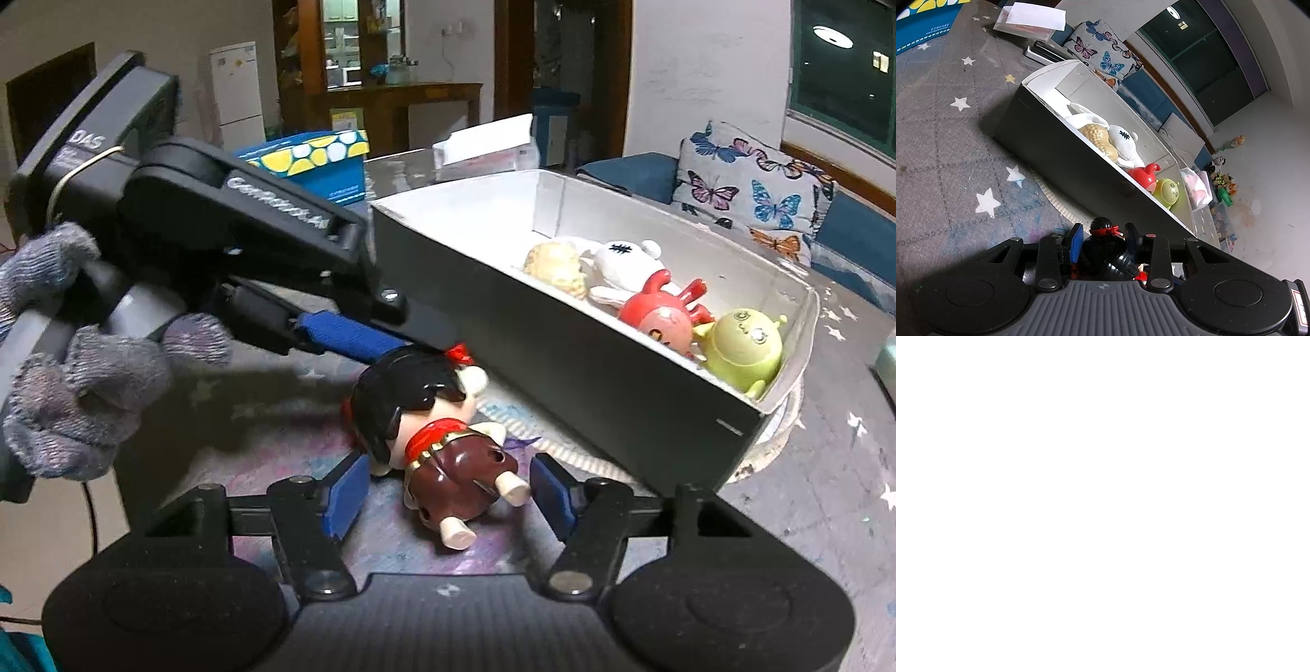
Comparing the point at (1144, 91) with the black-haired doll located at (1105, 248), the object at greater depth is the point at (1144, 91).
Comparing the floor located at (1038, 211) with the point at (1022, 250), the object at greater depth is the floor located at (1038, 211).
Comparing the point at (963, 101) with the point at (1182, 91), the object at greater depth is the point at (1182, 91).
Comparing the point at (1176, 110) with the box located at (1056, 150), the object at greater depth is the point at (1176, 110).
Comparing the point at (1130, 119) with the point at (1226, 170), the object at greater depth is the point at (1226, 170).
The estimated distance from the box located at (1056, 150) to the floor located at (1038, 211) is 5.8 cm.
